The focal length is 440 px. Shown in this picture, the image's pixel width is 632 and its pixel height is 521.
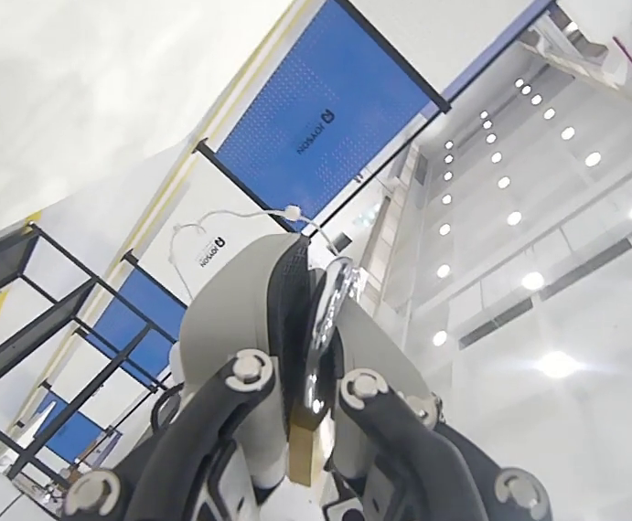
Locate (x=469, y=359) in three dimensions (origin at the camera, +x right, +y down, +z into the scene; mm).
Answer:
(3530, 2275, 9893)

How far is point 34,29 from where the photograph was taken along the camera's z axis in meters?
0.21

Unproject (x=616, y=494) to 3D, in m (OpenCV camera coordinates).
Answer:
(5.062, 3.918, 6.907)

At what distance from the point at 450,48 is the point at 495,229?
937.4 cm

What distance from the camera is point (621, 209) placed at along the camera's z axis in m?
9.37

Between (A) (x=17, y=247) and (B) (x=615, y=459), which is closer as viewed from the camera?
(A) (x=17, y=247)

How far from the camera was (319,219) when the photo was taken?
3.61 metres

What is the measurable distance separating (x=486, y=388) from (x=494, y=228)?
4268mm

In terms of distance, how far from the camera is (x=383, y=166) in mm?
3245

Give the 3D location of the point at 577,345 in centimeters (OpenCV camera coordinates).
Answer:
(524.5, 170.9, 854.8)

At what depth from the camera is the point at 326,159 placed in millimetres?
3348

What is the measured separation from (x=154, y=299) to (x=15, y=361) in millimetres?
2839

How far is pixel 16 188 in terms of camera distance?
1.100ft

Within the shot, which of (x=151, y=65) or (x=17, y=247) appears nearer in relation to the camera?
(x=151, y=65)

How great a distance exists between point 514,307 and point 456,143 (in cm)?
616.5

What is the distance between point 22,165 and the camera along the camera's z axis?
1.027 feet

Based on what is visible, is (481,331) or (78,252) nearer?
(78,252)

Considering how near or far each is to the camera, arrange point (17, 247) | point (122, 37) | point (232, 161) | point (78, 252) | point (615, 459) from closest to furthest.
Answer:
point (122, 37) → point (17, 247) → point (78, 252) → point (232, 161) → point (615, 459)

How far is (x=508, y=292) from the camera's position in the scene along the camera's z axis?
1017.2 cm

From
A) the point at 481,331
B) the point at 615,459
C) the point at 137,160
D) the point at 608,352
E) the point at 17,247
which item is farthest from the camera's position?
the point at 481,331

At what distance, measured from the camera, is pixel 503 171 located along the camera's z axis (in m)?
12.25

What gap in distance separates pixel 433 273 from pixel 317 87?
966.1 centimetres

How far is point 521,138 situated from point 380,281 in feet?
18.46
